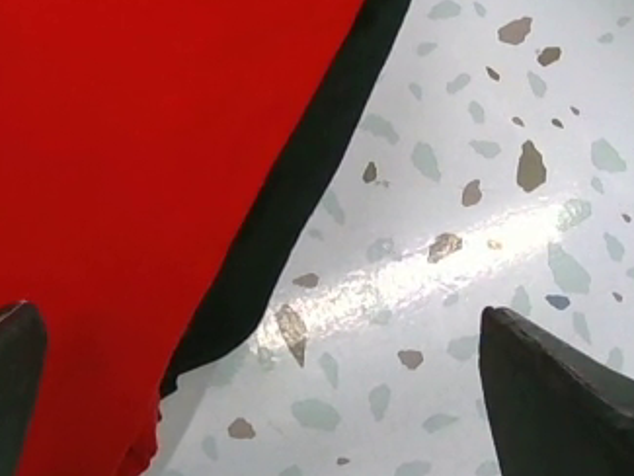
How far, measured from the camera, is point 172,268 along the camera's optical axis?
0.183 m

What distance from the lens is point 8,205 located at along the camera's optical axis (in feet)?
0.581

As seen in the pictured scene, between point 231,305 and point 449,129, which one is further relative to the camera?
point 449,129

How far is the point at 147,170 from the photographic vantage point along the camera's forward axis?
0.189 m

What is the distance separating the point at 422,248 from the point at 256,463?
11.7 centimetres

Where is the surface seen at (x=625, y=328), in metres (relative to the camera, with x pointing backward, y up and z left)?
(-0.349, -0.041, -0.140)

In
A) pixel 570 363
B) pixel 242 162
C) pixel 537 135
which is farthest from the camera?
pixel 537 135

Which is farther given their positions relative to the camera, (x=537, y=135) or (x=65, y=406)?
(x=537, y=135)

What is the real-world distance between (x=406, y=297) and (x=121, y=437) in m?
0.190

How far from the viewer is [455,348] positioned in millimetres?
338

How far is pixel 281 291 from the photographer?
334 mm

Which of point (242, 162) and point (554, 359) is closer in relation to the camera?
point (554, 359)

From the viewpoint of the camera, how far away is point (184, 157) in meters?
0.194

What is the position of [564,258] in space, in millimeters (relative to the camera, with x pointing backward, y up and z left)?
(-353, -9, -114)

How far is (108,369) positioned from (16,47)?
0.088m

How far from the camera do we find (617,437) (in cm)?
8.9

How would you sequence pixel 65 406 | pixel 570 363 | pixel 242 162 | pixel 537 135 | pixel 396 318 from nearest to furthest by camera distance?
pixel 570 363
pixel 65 406
pixel 242 162
pixel 396 318
pixel 537 135

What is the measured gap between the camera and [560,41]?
37.6 centimetres

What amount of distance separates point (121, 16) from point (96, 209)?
0.058 m

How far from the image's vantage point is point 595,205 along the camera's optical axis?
1.182 ft

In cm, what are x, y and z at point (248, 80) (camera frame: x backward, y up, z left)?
(-20.7, 4.3, 1.9)

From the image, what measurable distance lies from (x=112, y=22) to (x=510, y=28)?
0.767 feet

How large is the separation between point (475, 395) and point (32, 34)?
23.4 cm
